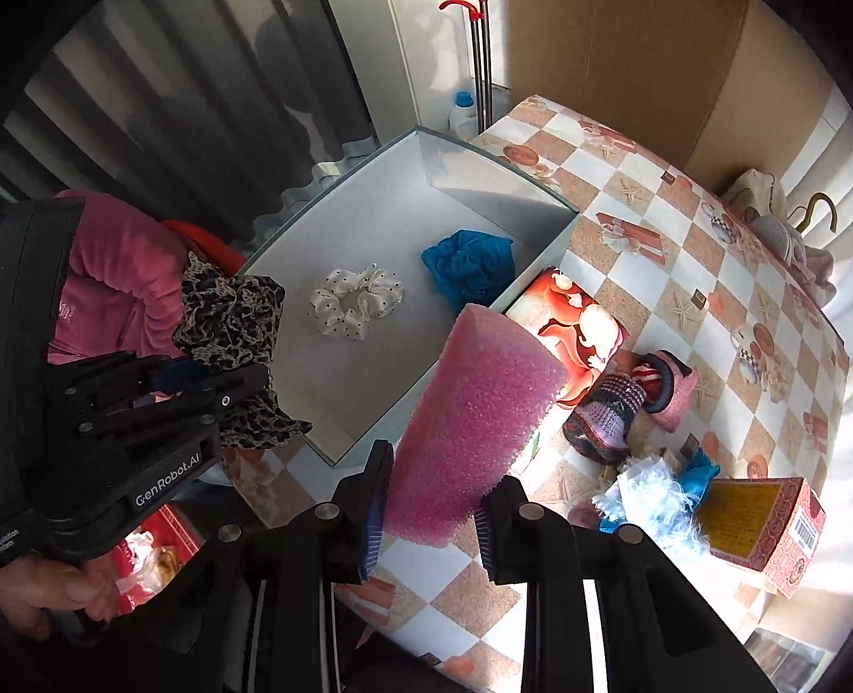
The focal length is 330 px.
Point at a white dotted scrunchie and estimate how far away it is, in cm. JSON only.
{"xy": [347, 299], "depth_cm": 32.5}
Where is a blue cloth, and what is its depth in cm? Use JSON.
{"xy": [472, 265], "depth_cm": 28.9}
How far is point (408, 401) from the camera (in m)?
0.227
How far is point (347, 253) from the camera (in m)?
0.365
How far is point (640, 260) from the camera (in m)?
0.317
